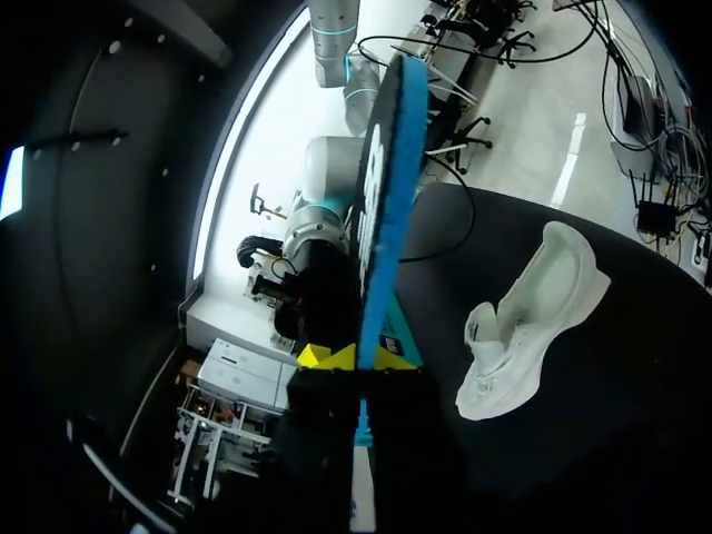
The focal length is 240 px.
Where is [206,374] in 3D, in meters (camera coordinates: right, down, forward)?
(-2.110, 1.536, 2.407)

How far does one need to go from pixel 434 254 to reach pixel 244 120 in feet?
9.88

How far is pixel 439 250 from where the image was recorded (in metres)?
0.60

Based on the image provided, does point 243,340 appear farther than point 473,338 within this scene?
Yes

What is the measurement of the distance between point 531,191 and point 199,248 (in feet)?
12.44

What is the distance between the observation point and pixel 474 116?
2069 millimetres

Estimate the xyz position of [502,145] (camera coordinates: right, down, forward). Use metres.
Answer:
(1.185, -0.979, 1.532)

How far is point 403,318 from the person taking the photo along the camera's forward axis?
0.62 meters

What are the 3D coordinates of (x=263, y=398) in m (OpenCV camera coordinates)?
(-1.333, 1.864, 2.588)

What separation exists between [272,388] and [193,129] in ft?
12.35

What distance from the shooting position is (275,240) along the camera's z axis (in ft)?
8.82

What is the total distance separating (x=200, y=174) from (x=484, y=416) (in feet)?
11.38

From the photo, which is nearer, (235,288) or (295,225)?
(295,225)

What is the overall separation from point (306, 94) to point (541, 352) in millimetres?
3412

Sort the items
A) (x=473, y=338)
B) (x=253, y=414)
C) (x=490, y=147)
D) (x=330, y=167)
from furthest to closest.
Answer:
(x=253, y=414)
(x=490, y=147)
(x=330, y=167)
(x=473, y=338)

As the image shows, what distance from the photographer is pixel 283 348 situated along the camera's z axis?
3499mm

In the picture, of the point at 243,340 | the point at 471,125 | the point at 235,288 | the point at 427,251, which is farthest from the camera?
the point at 235,288

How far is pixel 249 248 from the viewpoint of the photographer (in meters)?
2.49

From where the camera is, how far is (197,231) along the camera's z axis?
2677 mm

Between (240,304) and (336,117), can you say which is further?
(240,304)

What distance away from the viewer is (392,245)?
61 millimetres

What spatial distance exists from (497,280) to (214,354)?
11.934 feet

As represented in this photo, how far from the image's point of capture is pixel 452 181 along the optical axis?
2.19m
